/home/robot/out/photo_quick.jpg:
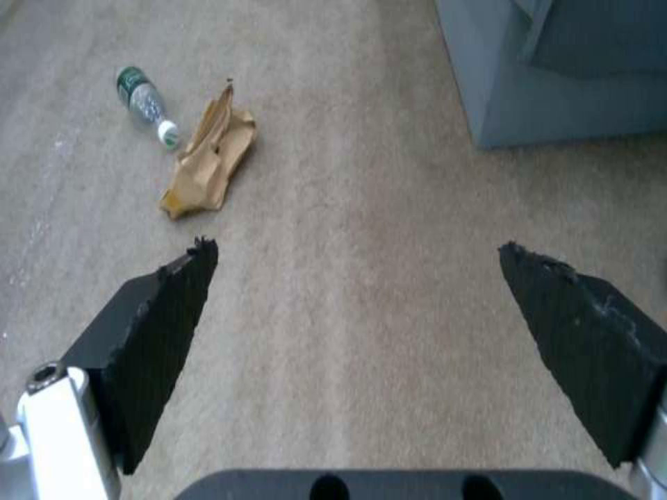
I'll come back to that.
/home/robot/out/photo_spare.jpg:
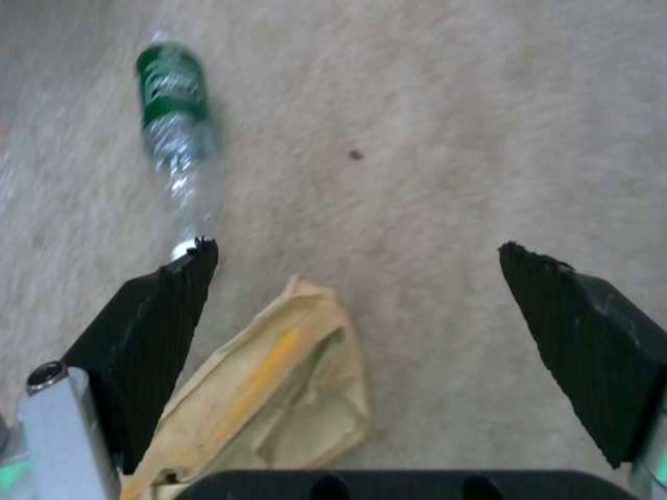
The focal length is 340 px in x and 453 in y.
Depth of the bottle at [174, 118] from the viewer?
The bottle at [174, 118] appears at a camera distance of 266 millimetres.
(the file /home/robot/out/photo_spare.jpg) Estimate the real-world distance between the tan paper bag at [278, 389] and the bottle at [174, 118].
The estimated distance from the bottle at [174, 118] to the tan paper bag at [278, 389] is 179 millimetres.
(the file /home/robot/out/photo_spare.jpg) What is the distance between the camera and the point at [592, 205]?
From the lens, the point at [592, 205] is about 285 millimetres away.
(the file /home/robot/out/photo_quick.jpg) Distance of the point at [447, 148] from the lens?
The point at [447, 148] appears at a camera distance of 532 millimetres.
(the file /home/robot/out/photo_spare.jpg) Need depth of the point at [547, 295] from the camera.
The picture puts the point at [547, 295] at a depth of 98 millimetres.
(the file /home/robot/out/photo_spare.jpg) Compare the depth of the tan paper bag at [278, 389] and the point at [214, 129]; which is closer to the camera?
Comparing the tan paper bag at [278, 389] with the point at [214, 129], the nearer to the camera is the tan paper bag at [278, 389].
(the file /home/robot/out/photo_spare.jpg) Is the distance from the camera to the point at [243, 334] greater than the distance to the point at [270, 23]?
no
